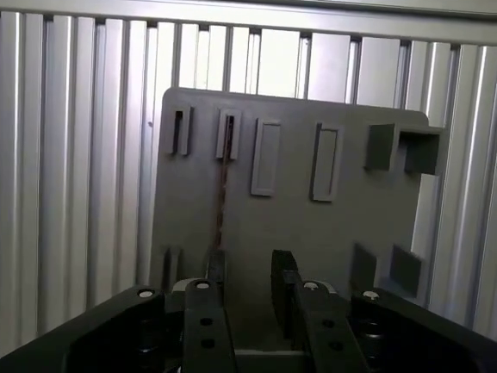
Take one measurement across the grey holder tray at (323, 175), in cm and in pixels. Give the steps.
True span ≈ 20.4 cm
Opposite edges: (155, 211), (411, 236)
Apparent span = sqrt((411 - 155)^2 + (236 - 211)^2) = 257 px
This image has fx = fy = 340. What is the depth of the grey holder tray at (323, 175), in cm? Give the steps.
Depth = focal length * true span / apparent span = 340 * 20.4 / 257 = 27.0 cm
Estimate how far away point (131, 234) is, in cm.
27.3
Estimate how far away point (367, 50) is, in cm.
26.3
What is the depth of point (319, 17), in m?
0.260
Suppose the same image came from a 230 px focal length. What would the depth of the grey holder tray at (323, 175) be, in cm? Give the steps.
Depth = focal length * true span / apparent span = 230 * 20.4 / 257 = 18.3 cm
